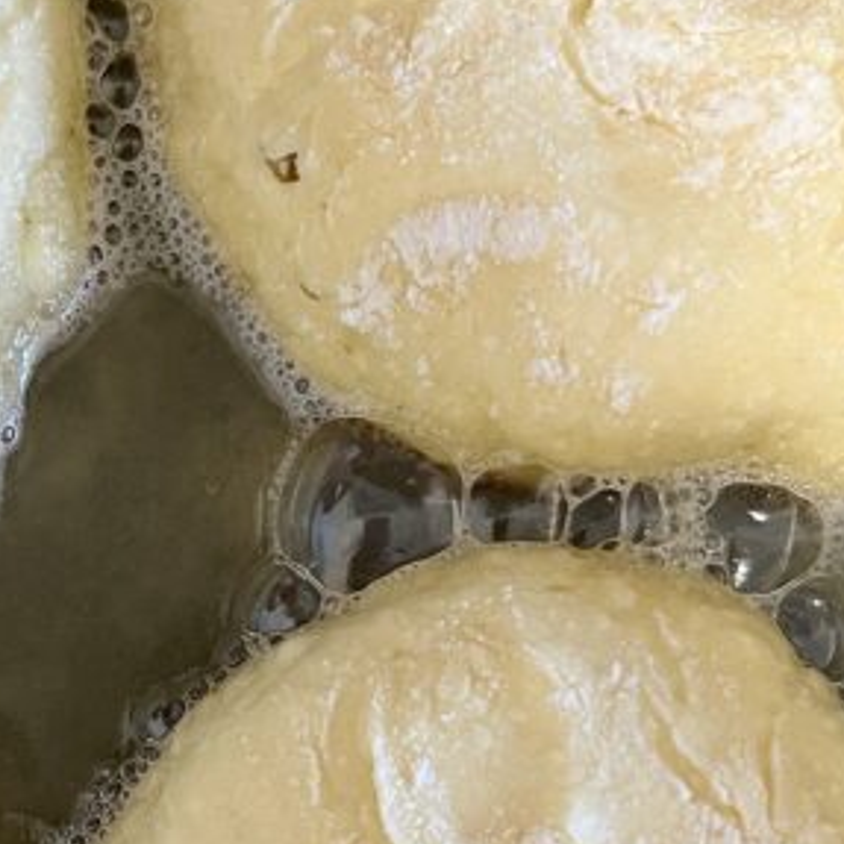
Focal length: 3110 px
Question: Does the oil bubble seen at x=363, y=507 measure wider than 0.03 m across?
Answer: no

